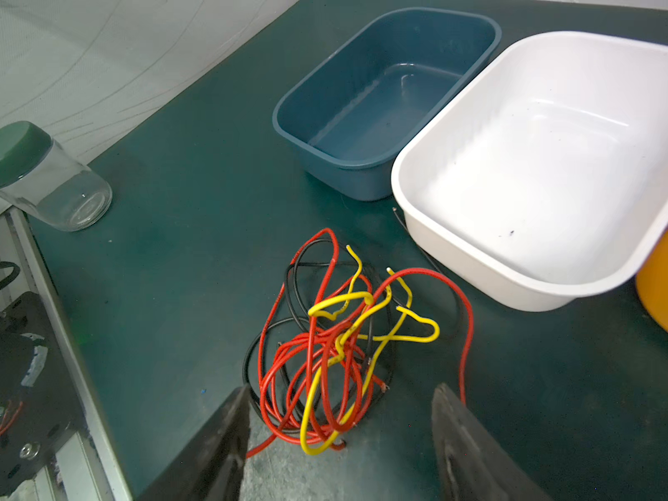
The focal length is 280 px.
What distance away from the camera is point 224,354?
25.8cm

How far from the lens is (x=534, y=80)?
284mm

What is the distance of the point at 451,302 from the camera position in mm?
230

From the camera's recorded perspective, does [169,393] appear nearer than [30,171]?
Yes

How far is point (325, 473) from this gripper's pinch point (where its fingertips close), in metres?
0.139

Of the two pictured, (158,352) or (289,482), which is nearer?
(289,482)

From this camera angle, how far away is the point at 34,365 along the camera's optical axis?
28.0 centimetres

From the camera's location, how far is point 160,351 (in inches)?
10.84

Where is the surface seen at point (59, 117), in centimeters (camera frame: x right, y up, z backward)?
(-44.0, 20.0, -45.6)

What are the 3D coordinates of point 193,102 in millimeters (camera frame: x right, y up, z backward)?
(-252, 251, -504)

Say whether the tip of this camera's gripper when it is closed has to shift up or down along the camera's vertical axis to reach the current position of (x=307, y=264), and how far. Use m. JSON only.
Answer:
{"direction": "up", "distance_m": 0.035}

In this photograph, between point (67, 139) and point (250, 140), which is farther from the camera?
point (67, 139)

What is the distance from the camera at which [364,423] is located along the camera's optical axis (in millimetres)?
205

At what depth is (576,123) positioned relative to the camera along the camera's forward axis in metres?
0.276

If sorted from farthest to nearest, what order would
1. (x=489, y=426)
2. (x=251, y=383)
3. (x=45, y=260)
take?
(x=45, y=260)
(x=251, y=383)
(x=489, y=426)

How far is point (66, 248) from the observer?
387mm

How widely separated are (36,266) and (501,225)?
0.558 metres

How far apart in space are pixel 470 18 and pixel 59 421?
550 mm

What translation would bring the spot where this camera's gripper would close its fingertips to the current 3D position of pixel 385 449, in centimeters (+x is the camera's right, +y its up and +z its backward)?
(3.4, -7.9, -9.9)

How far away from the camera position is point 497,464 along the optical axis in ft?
0.210

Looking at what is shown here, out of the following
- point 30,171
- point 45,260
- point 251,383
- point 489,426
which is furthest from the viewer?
point 45,260

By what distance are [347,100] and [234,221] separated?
0.695ft

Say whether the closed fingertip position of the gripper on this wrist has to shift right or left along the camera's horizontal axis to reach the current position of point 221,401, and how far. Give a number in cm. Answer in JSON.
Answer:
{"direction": "left", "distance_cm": 9.3}

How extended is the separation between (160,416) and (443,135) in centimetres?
33.8

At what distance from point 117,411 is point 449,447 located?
296 millimetres

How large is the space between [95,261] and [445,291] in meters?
0.413

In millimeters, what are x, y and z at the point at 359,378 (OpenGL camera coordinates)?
(17, -78, -185)
